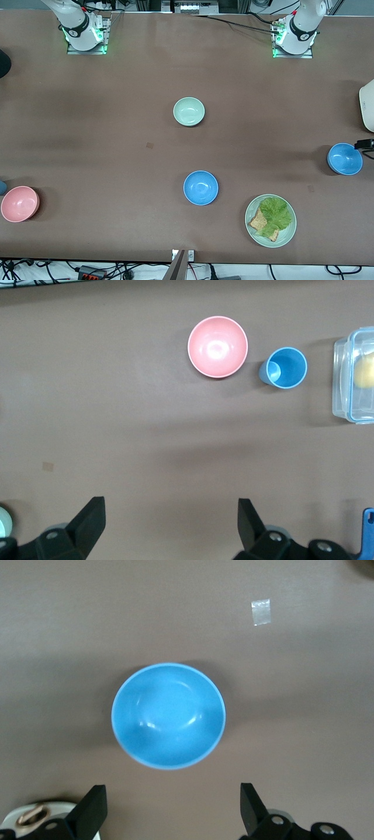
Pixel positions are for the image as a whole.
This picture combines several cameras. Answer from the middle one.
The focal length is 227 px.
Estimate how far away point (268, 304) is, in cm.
54.5
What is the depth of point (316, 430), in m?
0.579
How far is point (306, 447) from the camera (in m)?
0.585
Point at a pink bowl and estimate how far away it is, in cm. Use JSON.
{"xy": [217, 346], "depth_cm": 54.8}
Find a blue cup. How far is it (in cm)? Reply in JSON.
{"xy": [285, 367], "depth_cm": 53.3}
